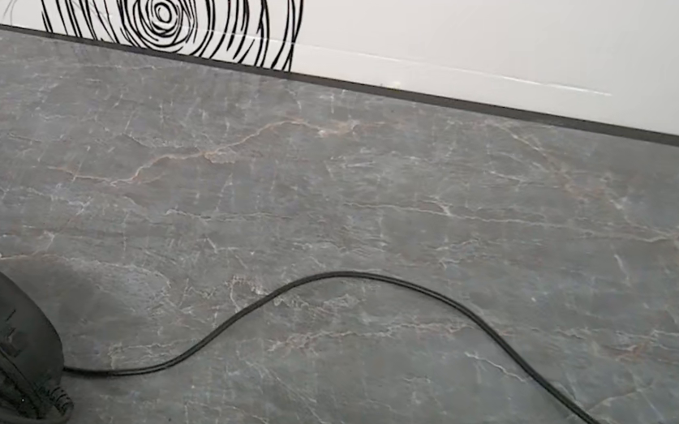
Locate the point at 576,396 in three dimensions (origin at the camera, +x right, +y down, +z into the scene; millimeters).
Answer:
(117, 92, 329)

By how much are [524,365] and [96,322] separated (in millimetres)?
250

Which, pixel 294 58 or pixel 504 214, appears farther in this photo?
pixel 294 58

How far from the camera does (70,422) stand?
10.71 inches

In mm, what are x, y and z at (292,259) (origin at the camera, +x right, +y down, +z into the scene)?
(-34, 30, 371)

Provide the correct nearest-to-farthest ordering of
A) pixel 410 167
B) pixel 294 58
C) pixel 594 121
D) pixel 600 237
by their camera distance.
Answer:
pixel 600 237 → pixel 410 167 → pixel 594 121 → pixel 294 58

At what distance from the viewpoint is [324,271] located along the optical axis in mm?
367

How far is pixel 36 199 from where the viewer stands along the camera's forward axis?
15.16 inches

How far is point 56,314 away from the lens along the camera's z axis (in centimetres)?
31.8

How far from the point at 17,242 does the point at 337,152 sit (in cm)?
25.5

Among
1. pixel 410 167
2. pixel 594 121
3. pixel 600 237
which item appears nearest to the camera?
pixel 600 237

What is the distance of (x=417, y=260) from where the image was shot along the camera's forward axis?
382 millimetres

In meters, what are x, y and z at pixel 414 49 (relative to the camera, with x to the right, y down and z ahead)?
(0.057, -0.131, 0.525)

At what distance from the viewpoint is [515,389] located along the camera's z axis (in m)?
0.326

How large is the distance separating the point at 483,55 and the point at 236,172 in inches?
9.03

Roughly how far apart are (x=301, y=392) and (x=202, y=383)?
0.185 feet

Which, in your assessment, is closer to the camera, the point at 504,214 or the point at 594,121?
the point at 504,214

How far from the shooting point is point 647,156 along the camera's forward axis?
0.469 m

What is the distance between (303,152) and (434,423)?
0.719 feet

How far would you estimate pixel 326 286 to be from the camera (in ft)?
1.177

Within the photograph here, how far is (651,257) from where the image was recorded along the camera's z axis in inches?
15.84

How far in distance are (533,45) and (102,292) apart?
38.1cm

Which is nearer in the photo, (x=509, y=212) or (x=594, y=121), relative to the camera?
(x=509, y=212)
